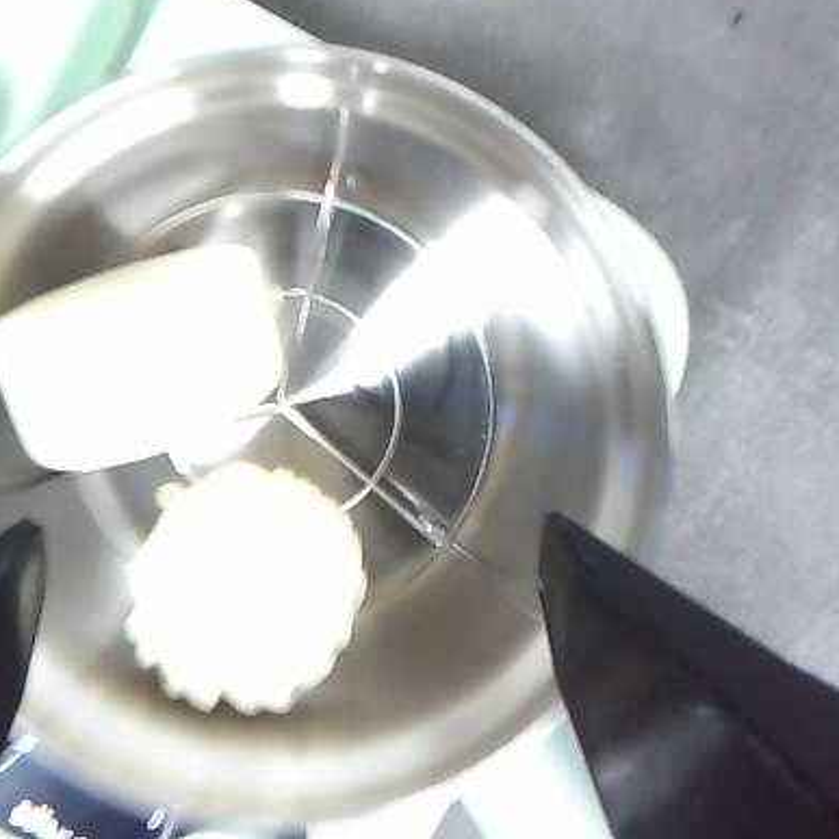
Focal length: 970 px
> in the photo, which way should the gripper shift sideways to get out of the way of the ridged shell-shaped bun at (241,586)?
Right
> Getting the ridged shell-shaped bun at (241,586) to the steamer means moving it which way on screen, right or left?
Right
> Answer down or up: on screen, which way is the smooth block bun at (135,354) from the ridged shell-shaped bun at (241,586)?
Up
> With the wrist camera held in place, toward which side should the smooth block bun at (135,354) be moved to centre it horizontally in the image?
Right
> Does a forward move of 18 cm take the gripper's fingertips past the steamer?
Yes
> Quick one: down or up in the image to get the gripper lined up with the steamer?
Up
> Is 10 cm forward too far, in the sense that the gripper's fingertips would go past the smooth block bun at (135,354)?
Yes
